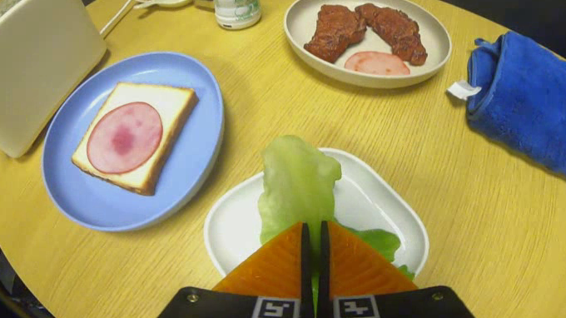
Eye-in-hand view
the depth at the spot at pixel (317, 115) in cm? Looking through the camera, the spot at pixel (317, 115) is about 29 centimeters away.
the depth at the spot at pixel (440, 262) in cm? Looking through the camera, the spot at pixel (440, 262) is about 21 centimeters away.
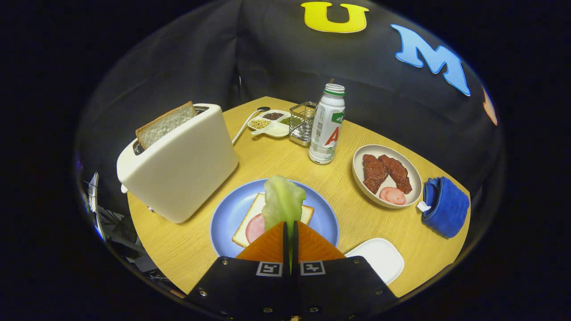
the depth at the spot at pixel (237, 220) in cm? Looking through the camera, the spot at pixel (237, 220) is about 23 centimeters away.
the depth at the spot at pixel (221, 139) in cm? Looking through the camera, the spot at pixel (221, 139) is about 24 centimeters away.
